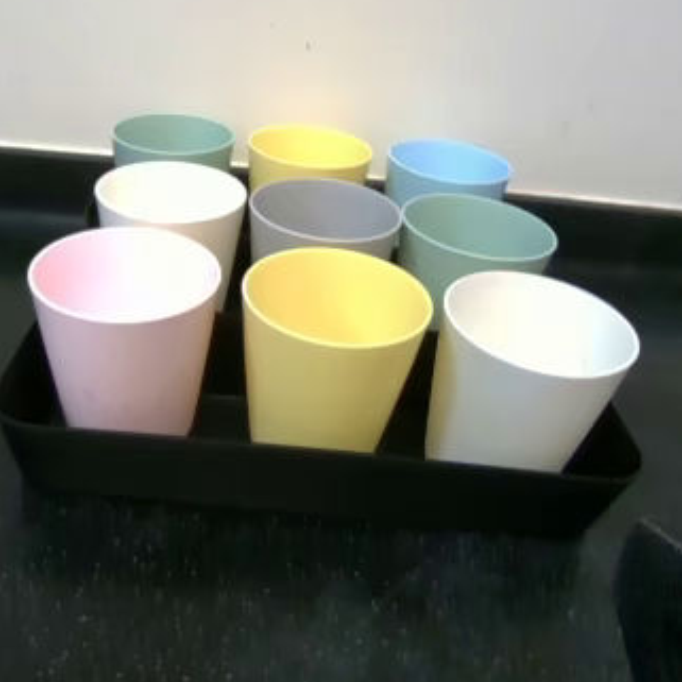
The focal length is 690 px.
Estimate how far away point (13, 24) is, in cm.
46.0
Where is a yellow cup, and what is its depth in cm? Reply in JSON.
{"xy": [334, 349], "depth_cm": 25.2}
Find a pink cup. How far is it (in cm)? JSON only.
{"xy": [126, 330], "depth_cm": 25.4}
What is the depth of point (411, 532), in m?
0.290
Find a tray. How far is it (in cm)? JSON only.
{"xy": [313, 485], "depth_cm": 27.9}
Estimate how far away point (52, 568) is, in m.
0.261
